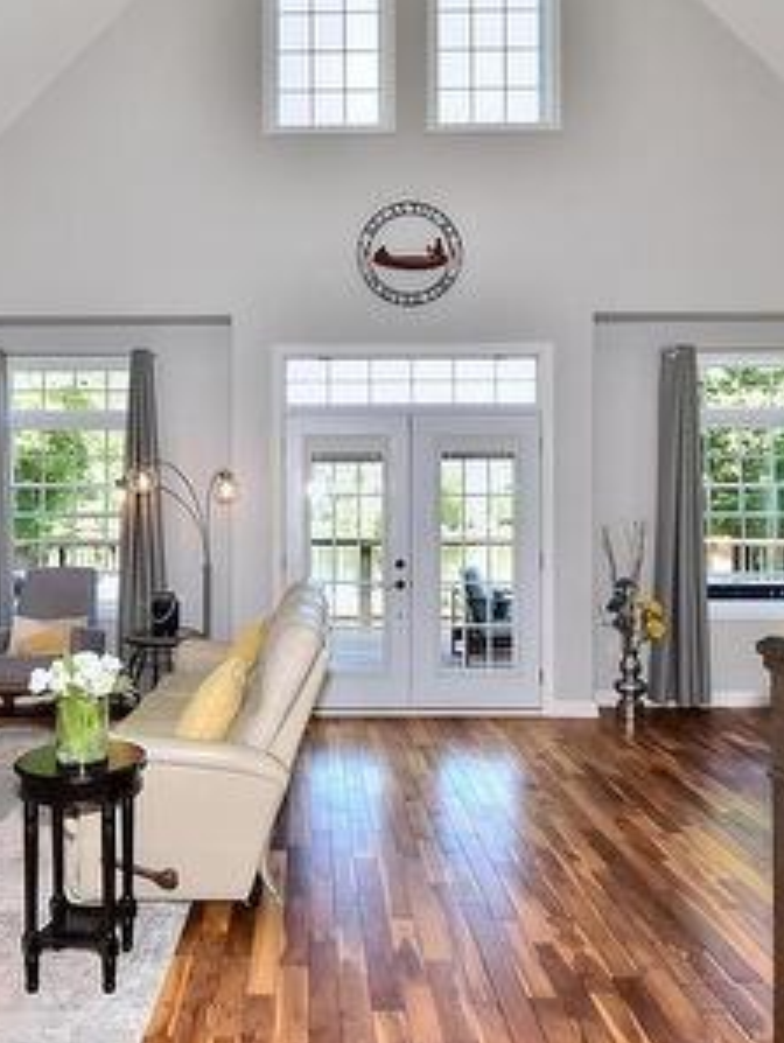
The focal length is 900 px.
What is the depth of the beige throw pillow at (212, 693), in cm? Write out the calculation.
Edge pixels: (238, 656), (196, 742)
True size ≈ 35.7 cm
Size in the image = √((238 − 196)² + (742 − 656)²) = 96 px
Distance = focal length × true size / size in the image = 900 × 35.7 / 96 = 334.7 cm
